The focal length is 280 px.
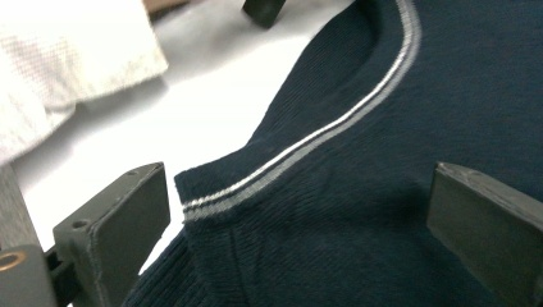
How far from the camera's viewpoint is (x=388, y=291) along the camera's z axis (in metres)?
0.086

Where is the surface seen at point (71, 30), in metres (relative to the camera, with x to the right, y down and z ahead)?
(-0.090, -0.055, 0.124)

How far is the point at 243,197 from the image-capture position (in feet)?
0.385

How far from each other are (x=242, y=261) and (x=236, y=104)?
0.091 metres

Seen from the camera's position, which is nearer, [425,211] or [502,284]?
[502,284]

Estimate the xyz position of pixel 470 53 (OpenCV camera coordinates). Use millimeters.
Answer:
(115, -58, 159)

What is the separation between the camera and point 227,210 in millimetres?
115

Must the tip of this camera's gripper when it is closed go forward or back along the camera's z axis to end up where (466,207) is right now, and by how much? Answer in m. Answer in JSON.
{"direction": "back", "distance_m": 0.038}

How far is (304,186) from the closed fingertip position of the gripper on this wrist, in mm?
14

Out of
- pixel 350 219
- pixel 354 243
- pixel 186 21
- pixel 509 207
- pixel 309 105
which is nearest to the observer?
pixel 509 207

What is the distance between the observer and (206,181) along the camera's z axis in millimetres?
124

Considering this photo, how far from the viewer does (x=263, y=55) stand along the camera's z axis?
18.2cm

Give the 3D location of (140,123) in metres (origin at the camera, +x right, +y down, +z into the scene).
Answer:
(-0.076, -0.017, 0.161)

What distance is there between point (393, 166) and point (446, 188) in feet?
0.148

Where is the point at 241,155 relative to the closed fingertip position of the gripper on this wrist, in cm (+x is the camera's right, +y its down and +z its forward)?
(-2.3, -0.5, 1.8)

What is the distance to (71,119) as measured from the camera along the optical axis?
16.8 cm

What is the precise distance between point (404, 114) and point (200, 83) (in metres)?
0.119

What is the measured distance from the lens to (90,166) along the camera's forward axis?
14.8cm

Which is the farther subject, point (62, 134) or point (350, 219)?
point (62, 134)

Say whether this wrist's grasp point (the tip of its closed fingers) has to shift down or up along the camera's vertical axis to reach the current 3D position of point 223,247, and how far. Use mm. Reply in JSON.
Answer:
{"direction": "down", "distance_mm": 31}

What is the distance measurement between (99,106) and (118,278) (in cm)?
14.1

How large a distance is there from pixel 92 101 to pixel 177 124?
64 millimetres

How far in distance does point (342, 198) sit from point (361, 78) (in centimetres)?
7.1

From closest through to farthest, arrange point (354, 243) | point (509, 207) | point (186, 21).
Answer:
point (509, 207), point (354, 243), point (186, 21)

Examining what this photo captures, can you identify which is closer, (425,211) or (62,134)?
(425,211)

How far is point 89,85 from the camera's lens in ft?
0.455

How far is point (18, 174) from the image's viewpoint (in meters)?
0.150
